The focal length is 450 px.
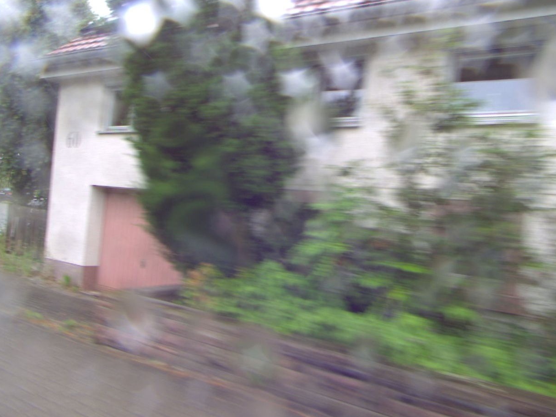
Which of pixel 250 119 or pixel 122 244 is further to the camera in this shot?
pixel 122 244

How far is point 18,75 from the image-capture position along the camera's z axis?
9574 millimetres

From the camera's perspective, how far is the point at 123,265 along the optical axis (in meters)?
8.27

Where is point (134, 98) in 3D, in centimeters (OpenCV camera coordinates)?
(-147, -108, 469)

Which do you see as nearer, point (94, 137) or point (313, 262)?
point (313, 262)

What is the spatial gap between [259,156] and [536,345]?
9.84ft

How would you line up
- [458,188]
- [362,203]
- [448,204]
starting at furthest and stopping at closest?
[362,203], [448,204], [458,188]

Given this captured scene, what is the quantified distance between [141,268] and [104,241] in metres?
1.10

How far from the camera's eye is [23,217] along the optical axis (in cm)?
967

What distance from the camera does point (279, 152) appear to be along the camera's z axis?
15.2 feet

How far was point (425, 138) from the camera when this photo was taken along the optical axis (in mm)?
4368

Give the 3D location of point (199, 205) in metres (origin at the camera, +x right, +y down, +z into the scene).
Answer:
(-0.78, -0.02, 4.50)

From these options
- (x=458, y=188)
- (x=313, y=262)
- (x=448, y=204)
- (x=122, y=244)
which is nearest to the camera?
(x=458, y=188)

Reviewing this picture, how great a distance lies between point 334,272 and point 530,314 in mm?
2094

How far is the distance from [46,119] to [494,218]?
1002cm

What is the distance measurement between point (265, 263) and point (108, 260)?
436cm

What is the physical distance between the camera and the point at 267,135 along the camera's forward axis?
4.42 m

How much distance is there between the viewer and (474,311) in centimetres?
390

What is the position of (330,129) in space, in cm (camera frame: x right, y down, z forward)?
(69, -99, 600)

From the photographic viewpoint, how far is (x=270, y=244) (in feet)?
17.3

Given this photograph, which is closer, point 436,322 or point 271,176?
point 436,322

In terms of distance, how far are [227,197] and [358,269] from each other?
1.54 metres

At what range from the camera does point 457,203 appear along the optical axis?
4032 millimetres
